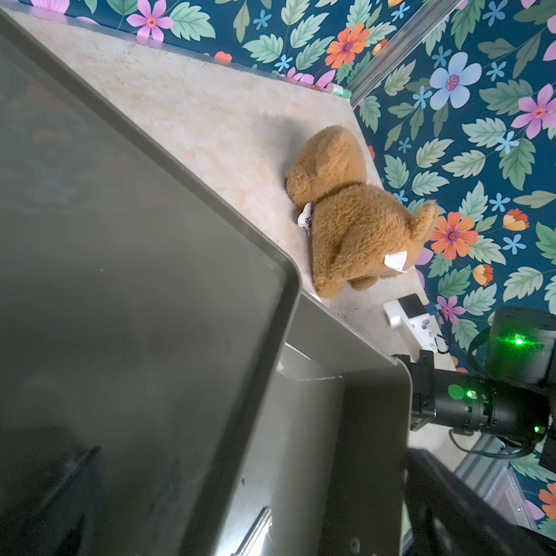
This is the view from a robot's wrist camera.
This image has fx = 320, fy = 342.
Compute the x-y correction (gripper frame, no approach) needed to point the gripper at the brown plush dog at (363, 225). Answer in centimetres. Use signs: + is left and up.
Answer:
-13.4, -3.1
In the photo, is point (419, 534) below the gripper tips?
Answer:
yes
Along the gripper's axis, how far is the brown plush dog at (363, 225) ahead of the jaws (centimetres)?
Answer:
33.1
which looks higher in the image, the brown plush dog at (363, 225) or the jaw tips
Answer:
the brown plush dog at (363, 225)
